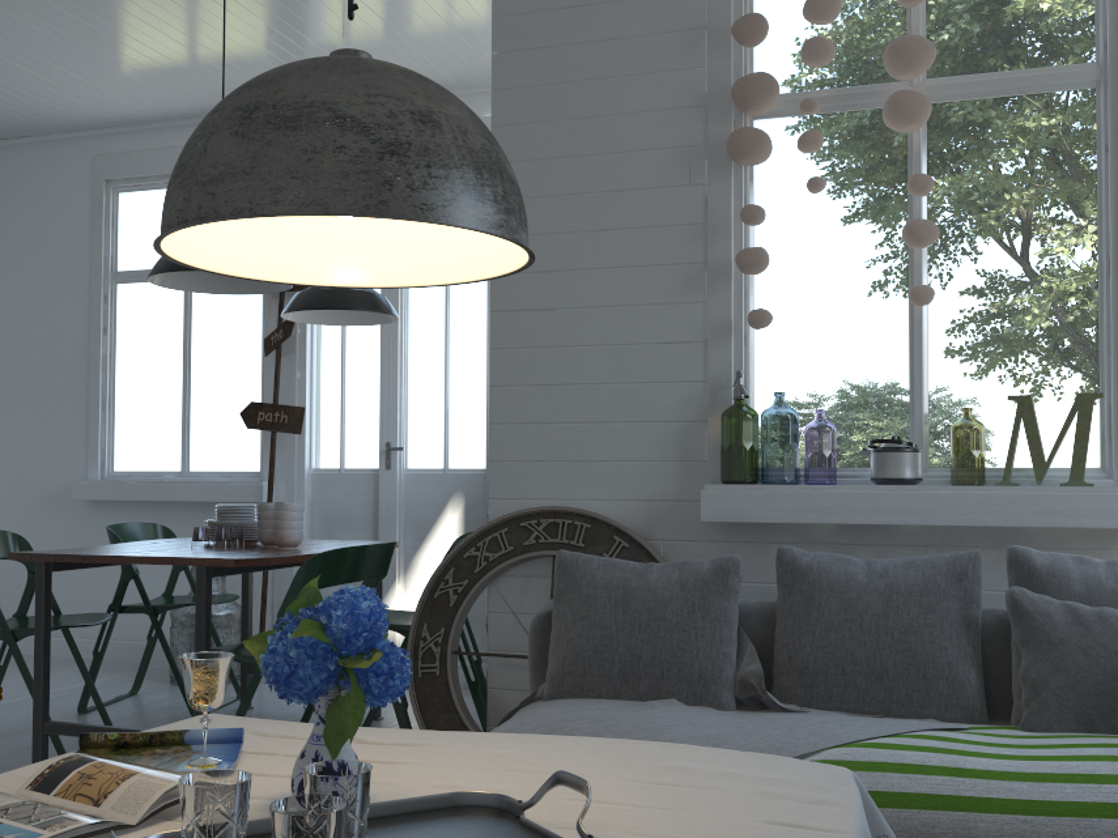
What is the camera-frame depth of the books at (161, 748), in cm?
210.1
